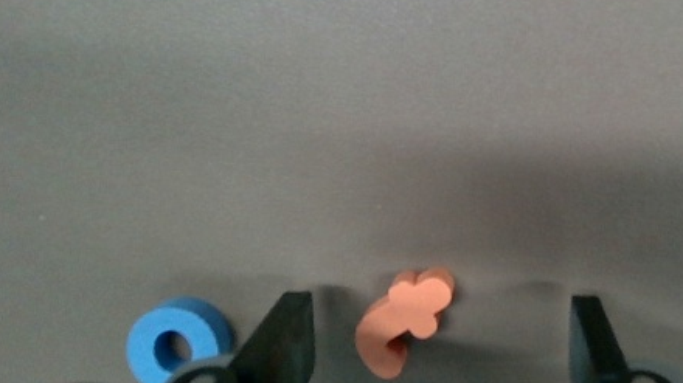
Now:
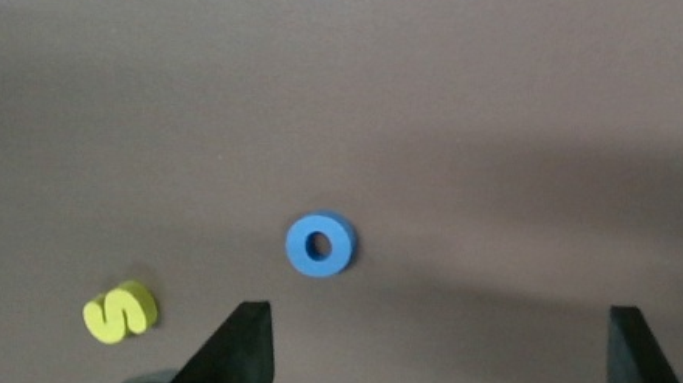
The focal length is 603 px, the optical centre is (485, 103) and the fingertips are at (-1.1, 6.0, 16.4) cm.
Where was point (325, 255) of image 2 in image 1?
[185, 361]
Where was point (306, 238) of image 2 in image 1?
[155, 340]
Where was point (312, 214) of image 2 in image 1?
[166, 306]
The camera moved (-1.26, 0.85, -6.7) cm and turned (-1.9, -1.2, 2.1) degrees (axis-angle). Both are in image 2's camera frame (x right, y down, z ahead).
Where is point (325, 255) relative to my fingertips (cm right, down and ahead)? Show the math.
In image 1: (185, 361)
Lens distortion: small
Without the rotation = (185, 361) rotated by (1.9, 1.2, -2.1) degrees = (214, 346)
Parallax in x = 214 - 325 = -111 px
Pixels from centre = 214 - 485 = -271 px
Depth = (focal length * move right - pixels from centre * move ahead) / parallax = (603 * (-1.26) - (-271) * (-6.7)) / (-111) = (-759.78 - 1815.7) / (-111) = -2575.48 / (-111) = 23.2 cm
Right of the camera = (x - centre x) * depth / focal length = (325 - 485) * 23.2 / 603 = -6.2 cm
Down from the camera = (y - centre y) * depth / focal length = (255 - 103) * 23.2 / 603 = 5.8 cm
From the fingertips = (right, down, depth) - fingertips = (-6.2, 5.8, 23.2) - (-1.1, 6.0, 16.4) = (-5.1, -0.2, 6.8) cm
Between the fingers? no
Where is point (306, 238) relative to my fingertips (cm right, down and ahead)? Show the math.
In image 1: (155, 340)
Lens distortion: small
Without the rotation = (155, 340) rotated by (1.9, 1.2, -2.1) degrees = (184, 326)
Parallax in x = 184 - 306 = -122 px
Pixels from centre = 184 - 485 = -301 px
Depth = (focal length * move right - pixels from centre * move ahead) / parallax = (603 * (-1.26) - (-301) * (-6.7)) / (-122) = (-759.78 - 2016.7) / (-122) = -2776.48 / (-122) = 22.8 cm
Right of the camera = (x - centre x) * depth / focal length = (306 - 485) * 22.8 / 603 = -6.8 cm
Down from the camera = (y - centre y) * depth / focal length = (238 - 103) * 22.8 / 603 = 5.1 cm
From the fingertips = (right, down, depth) - fingertips = (-6.8, 5.1, 22.8) - (-1.1, 6.0, 16.4) = (-5.7, -0.9, 6.4) cm
Between the fingers? no
